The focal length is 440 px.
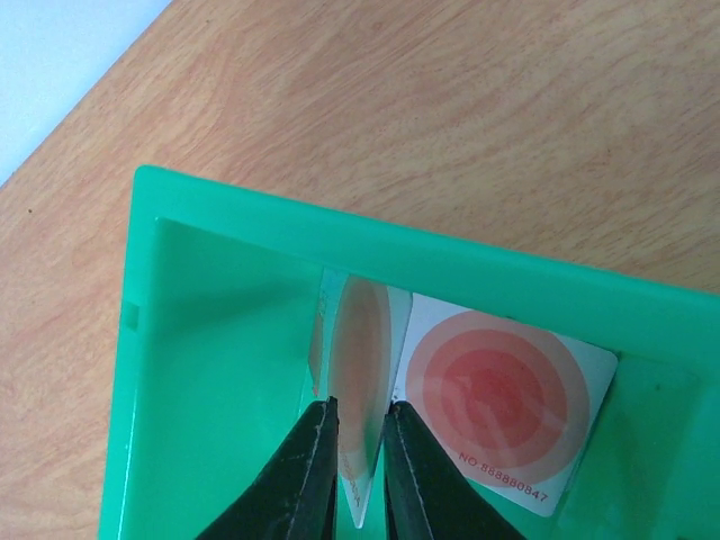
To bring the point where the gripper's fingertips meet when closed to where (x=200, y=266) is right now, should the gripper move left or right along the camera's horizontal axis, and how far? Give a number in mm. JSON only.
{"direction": "left", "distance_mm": 39}

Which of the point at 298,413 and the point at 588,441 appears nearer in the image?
the point at 588,441

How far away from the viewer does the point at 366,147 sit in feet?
0.518

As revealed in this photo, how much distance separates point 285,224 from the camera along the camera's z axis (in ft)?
0.269

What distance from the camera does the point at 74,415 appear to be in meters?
0.250

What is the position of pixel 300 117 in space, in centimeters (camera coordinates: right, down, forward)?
(-2.1, -5.7, 16.9)

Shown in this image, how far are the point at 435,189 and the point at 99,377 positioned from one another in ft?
0.678

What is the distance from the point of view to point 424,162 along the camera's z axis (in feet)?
0.489

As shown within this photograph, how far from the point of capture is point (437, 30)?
144mm

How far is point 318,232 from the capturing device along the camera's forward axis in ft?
0.259

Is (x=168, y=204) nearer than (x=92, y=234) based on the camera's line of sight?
Yes

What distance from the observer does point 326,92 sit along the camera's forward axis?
16.3 cm

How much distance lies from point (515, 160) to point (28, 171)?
10.44 inches

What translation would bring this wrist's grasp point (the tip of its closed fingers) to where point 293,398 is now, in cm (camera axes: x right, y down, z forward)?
(-2.5, 1.7, 7.3)

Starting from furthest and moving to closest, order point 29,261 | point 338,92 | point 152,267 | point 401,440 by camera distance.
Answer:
1. point 29,261
2. point 338,92
3. point 152,267
4. point 401,440

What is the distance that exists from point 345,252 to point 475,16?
10.5 cm

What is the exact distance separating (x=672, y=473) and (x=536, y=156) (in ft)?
0.320

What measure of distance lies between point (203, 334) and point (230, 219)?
44mm

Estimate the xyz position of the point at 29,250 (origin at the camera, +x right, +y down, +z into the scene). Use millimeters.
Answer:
(-192, -10, 257)

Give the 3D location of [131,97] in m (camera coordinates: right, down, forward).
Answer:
(-0.108, -0.081, 0.209)

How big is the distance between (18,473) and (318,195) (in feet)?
0.930

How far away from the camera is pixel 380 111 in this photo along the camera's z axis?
15.4 centimetres

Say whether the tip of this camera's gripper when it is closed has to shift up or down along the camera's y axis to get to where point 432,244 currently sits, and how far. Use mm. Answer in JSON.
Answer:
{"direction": "up", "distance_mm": 37}

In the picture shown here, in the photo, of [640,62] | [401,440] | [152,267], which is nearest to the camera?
[401,440]

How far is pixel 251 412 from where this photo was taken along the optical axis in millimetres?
147

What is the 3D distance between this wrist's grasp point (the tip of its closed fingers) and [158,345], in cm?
5.1

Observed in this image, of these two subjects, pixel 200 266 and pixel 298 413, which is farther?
pixel 298 413
